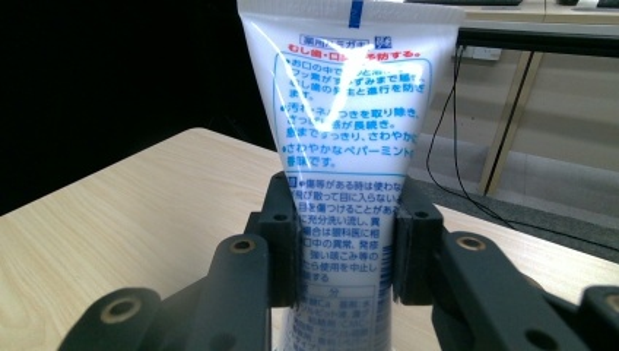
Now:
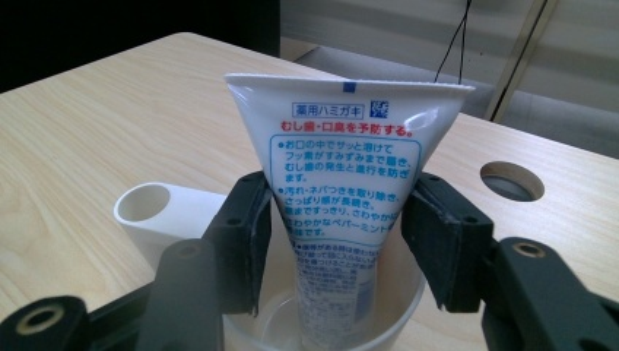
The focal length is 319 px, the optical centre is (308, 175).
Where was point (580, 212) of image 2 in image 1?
hidden
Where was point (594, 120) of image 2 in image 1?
[590, 177]
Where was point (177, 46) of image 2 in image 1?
[190, 143]
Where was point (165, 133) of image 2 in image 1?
[182, 245]
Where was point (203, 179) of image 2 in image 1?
hidden
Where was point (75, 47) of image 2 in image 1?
[92, 135]
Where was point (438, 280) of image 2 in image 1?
on the gripper
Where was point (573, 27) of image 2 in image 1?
[554, 94]
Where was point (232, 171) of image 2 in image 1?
hidden
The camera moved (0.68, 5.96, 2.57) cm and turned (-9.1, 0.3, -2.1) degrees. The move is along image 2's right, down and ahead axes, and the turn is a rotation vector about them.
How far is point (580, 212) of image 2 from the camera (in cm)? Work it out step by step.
In image 1: hidden, so can't triangulate
Estimated depth: about 24.3 cm
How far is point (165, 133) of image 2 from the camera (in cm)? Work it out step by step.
In image 1: (182, 245)
Lens distortion: small
With the camera's turn undone = (182, 245) rotated by (9.1, -0.3, 2.1) degrees = (181, 189)
Disparity in y = 189 - 133 = 56 px
Pixels from centre = 189 - 175 = 14 px
Depth = (focal length * move down - pixels from centre * move ahead) / disparity = (319 * 5.96 - 14 * 2.57) / 56 = (1901.24 - 35.98) / 56 = 1865.26 / 56 = 33.3 cm
